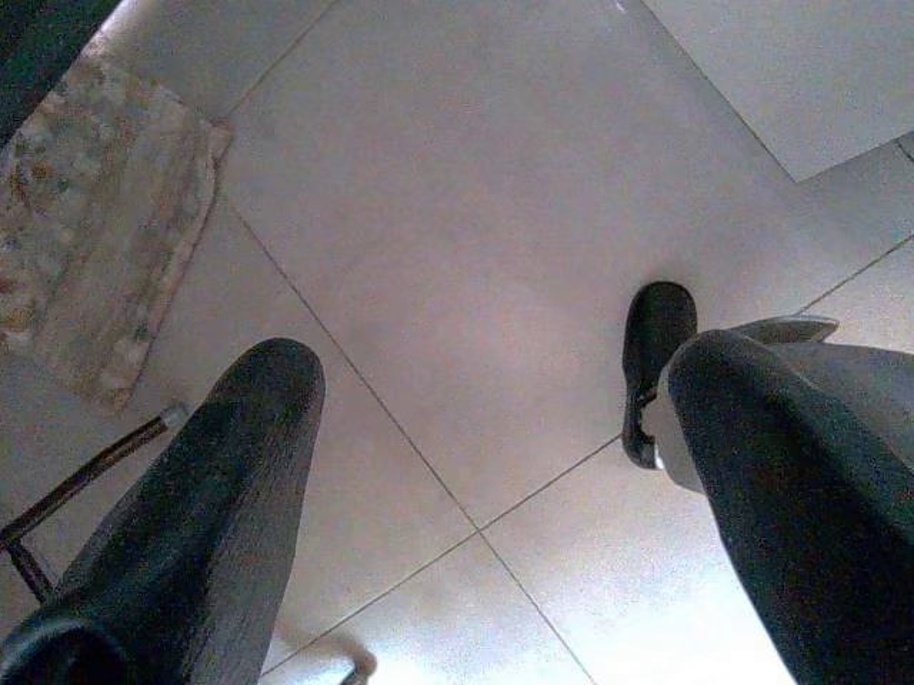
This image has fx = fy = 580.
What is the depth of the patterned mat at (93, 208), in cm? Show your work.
Real size ≈ 34.3 cm
Edge pixels: (32, 355), (147, 80)
Size in the image = √((147 - 32)² + (355 - 80)²) = 298 px
Distance from the camera = focal length · real size / size in the image = 580 · 34.3 / 298 = 66.8 cm
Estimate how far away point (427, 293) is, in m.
0.62
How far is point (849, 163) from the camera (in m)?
0.54
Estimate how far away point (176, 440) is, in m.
0.07
